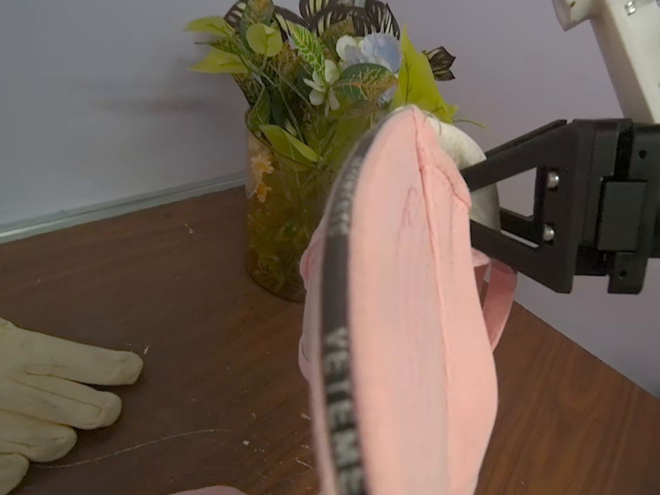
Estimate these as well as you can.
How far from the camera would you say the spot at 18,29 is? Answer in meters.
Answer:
Maybe 0.474 m.
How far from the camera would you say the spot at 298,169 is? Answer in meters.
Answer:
Maybe 0.479 m.
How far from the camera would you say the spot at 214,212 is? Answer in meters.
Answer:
Maybe 0.641 m.
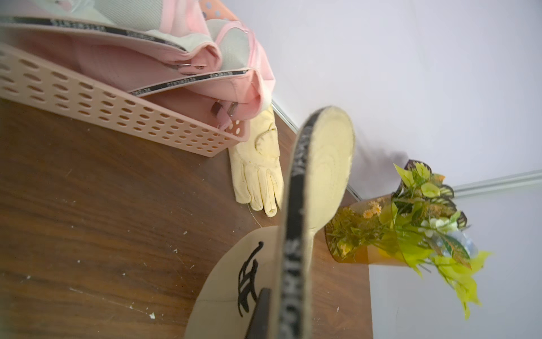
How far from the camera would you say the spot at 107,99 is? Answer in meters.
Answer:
Maybe 0.169 m.
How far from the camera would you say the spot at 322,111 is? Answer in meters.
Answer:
Maybe 0.094 m.
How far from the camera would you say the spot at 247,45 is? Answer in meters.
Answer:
Maybe 0.256 m.
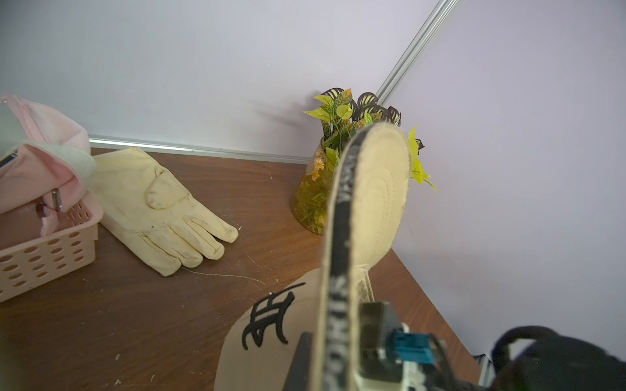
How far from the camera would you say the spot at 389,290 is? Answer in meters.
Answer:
Maybe 0.542 m.
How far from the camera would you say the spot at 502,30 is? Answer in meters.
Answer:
Maybe 0.483 m.
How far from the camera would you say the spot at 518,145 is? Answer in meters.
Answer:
Maybe 0.485 m.
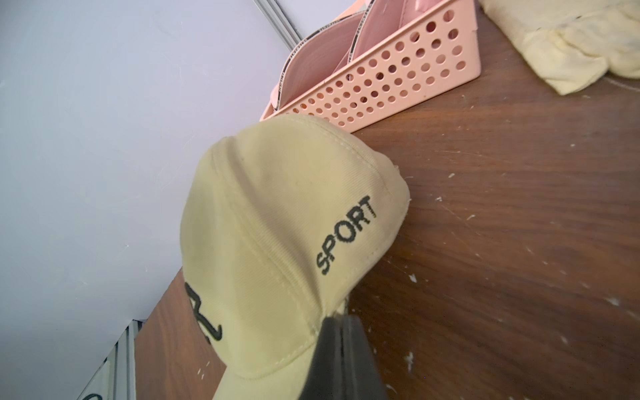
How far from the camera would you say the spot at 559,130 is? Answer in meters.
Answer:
Maybe 0.166 m.
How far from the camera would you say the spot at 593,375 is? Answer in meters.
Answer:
Maybe 0.102 m.
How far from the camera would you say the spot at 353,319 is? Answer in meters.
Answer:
Maybe 0.091 m.
